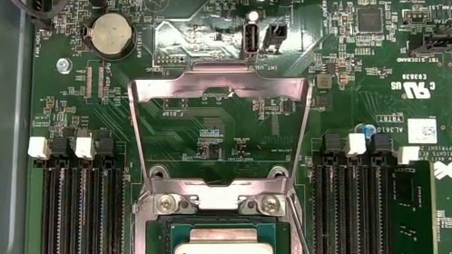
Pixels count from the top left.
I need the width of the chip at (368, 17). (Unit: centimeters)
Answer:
I'd put it at 1.1 centimeters.
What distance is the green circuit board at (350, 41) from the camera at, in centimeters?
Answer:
I'd estimate 17.0 centimeters.
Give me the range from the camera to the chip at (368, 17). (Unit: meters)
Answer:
It's roughly 0.170 meters from the lens.
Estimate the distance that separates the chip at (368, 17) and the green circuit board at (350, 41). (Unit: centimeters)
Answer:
About 1.5 centimeters, straight-line.
